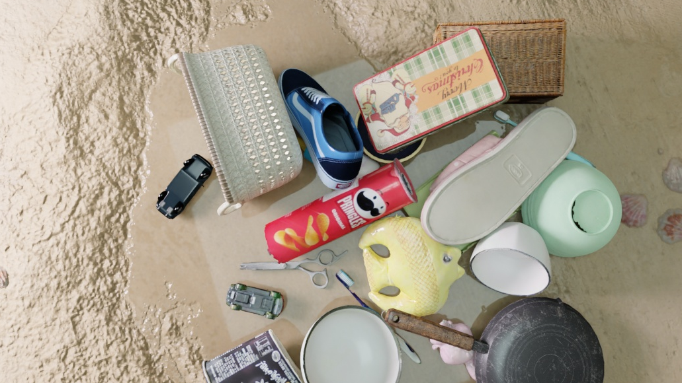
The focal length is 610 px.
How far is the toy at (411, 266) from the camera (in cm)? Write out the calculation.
Edge pixels: (365, 269), (464, 269)
Actual size across the line of sight ≈ 15.1 cm
Size in the image = 464 - 365 = 99 px
Distance from the camera = focal length * actual size / size in the image = 610 * 15.1 / 99 = 93.0 cm
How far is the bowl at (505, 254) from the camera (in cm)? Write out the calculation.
Edge pixels: (469, 260), (550, 259)
Actual size across the line of sight ≈ 12.0 cm
Size in the image = sqrt((550 - 469)^2 + (260 - 259)^2) = 81 px
Distance from the camera = focal length * actual size / size in the image = 610 * 12.0 / 81 = 90.4 cm
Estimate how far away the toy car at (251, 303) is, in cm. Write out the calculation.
Edge pixels: (226, 294), (283, 307)
Actual size across the line of sight ≈ 9.1 cm
Size in the image = sqrt((283 - 226)^2 + (307 - 294)^2) = 58 px
Distance from the camera = focal length * actual size / size in the image = 610 * 9.1 / 58 = 95.7 cm
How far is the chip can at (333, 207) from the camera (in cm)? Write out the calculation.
Edge pixels: (267, 250), (410, 179)
Actual size across the line of sight ≈ 24.1 cm
Size in the image = sqrt((410 - 267)^2 + (250 - 179)^2) = 160 px
Distance from the camera = focal length * actual size / size in the image = 610 * 24.1 / 160 = 91.9 cm
